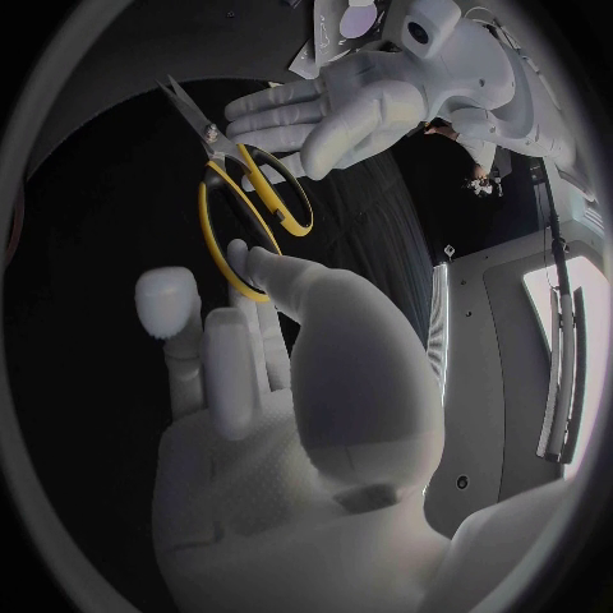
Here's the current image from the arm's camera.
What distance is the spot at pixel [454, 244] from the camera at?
approx. 201.4 cm
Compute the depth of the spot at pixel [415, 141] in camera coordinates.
approx. 171.9 cm
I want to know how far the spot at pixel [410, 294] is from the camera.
approx. 133.1 cm
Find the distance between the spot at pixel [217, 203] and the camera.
approx. 43.0 cm
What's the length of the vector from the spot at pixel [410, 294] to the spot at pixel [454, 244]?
approx. 172.9 cm
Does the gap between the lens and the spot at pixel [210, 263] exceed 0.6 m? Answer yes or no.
no
